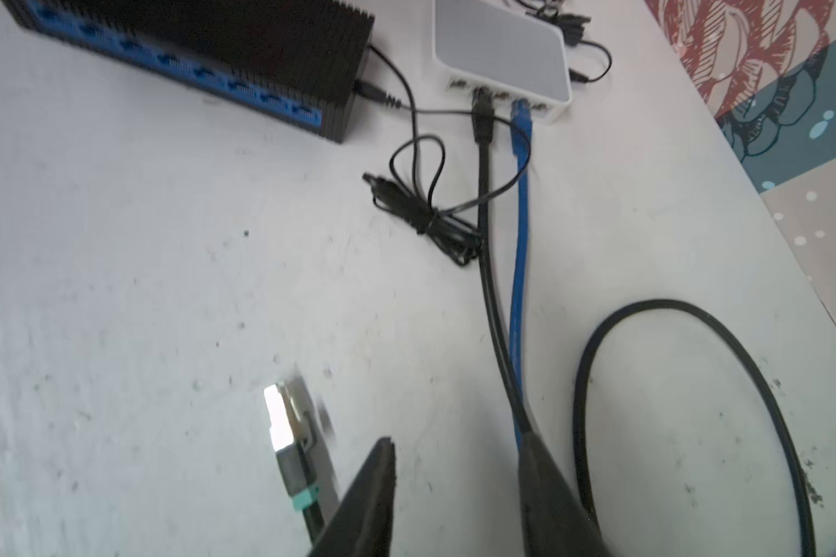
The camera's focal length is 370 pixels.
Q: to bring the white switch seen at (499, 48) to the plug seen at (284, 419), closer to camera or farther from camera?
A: closer
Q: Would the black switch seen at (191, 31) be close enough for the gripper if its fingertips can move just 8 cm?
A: No
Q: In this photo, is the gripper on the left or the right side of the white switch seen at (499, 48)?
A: left
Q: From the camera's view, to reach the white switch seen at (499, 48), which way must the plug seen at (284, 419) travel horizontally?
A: right
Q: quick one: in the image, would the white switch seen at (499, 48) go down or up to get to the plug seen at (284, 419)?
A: down
